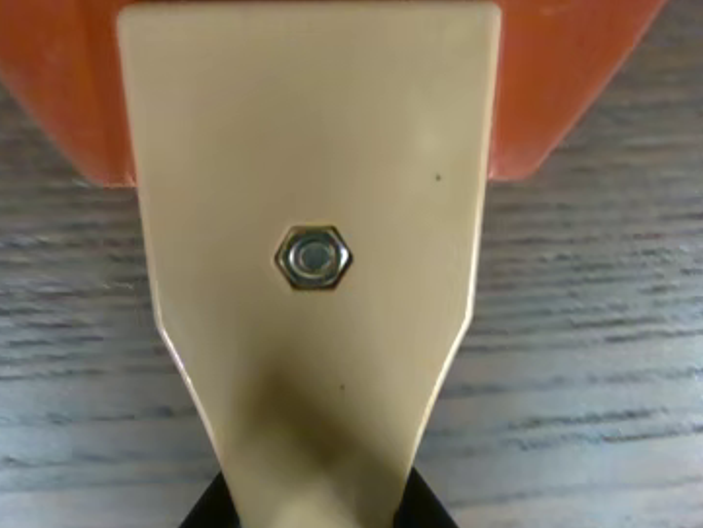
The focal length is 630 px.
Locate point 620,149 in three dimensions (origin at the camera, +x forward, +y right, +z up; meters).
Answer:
(0.079, 0.033, 0.014)

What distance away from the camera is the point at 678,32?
0.075 meters

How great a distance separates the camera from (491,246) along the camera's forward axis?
83 millimetres

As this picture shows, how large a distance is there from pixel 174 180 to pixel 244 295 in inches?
0.53

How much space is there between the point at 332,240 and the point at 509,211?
0.029m

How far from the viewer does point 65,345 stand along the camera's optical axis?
0.084m

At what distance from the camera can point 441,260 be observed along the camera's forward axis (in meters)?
0.065

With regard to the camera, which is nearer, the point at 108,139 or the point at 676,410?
the point at 108,139

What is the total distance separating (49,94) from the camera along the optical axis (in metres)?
0.059

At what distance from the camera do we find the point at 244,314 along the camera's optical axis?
0.065 meters

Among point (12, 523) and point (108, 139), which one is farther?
point (12, 523)

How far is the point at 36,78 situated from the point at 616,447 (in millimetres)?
91

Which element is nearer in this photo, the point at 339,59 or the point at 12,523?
the point at 339,59

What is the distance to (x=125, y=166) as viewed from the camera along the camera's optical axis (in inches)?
2.46

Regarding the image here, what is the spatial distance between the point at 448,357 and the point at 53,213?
0.167 feet

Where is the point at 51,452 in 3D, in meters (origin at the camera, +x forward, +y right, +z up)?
(0.090, -0.044, -0.028)

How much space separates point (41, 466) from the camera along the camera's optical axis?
0.091 meters

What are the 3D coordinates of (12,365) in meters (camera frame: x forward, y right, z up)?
(0.084, -0.047, -0.014)

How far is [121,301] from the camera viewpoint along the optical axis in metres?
0.082

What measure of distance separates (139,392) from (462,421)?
0.153 feet
